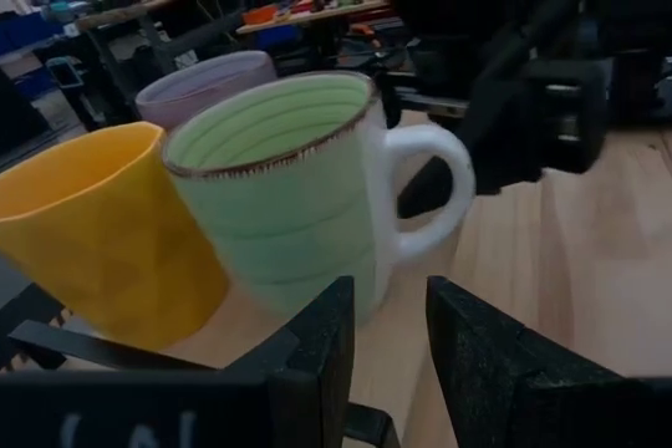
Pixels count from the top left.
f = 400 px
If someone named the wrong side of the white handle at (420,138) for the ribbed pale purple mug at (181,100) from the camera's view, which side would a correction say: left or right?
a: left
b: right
a: left

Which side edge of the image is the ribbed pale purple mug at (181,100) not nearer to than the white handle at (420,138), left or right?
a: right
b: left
a: right

